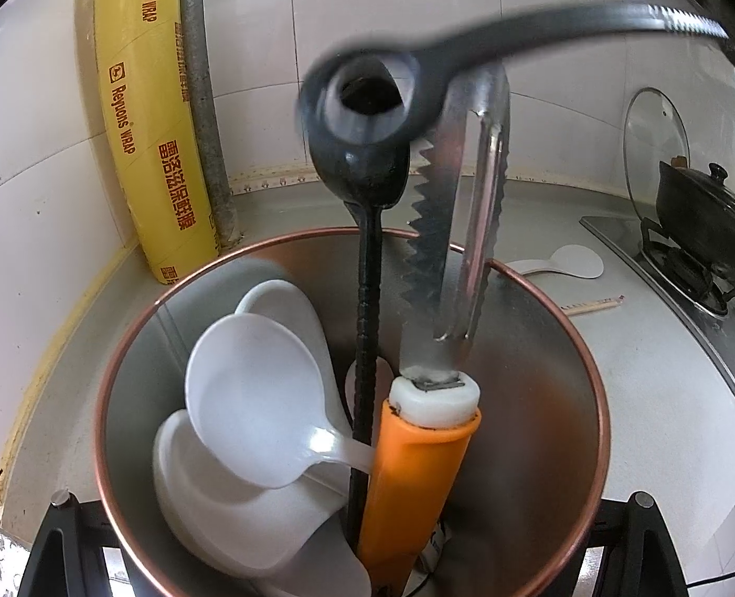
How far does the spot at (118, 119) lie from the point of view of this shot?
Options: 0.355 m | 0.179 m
0.179 m
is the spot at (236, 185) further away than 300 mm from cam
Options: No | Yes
Yes
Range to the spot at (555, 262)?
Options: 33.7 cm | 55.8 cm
33.7 cm
